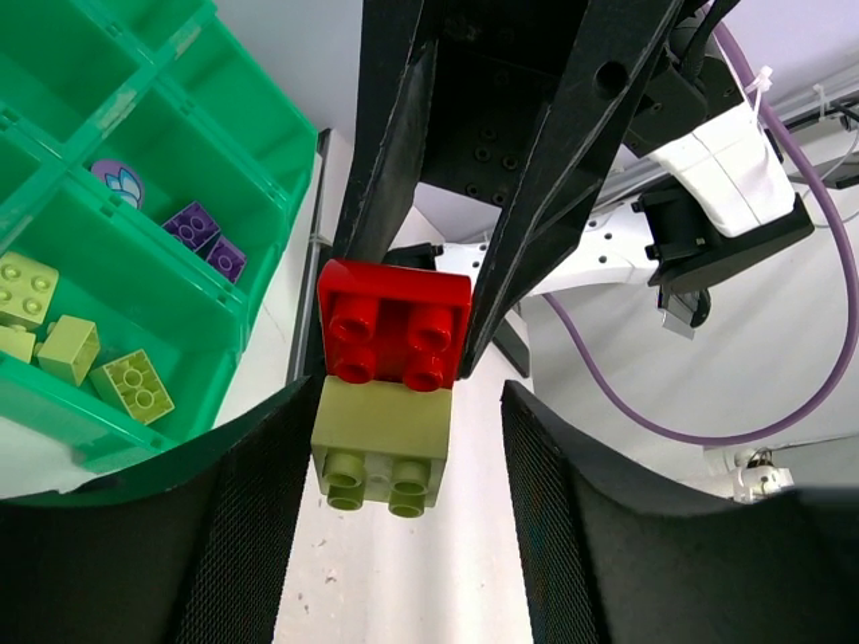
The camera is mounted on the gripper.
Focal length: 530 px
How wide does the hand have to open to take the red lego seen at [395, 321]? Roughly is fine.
My estimate is 0.03 m.

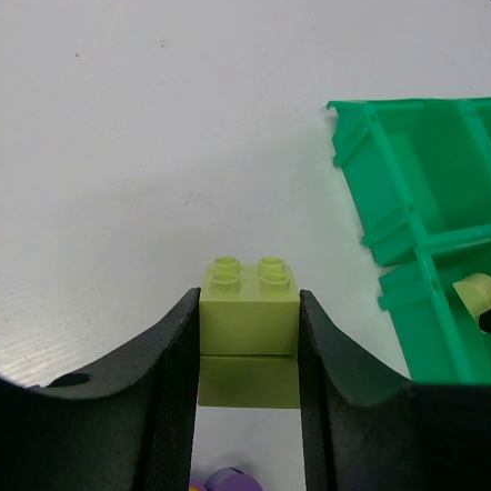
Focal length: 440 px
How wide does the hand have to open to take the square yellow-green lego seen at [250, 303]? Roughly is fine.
My estimate is 0.03 m.

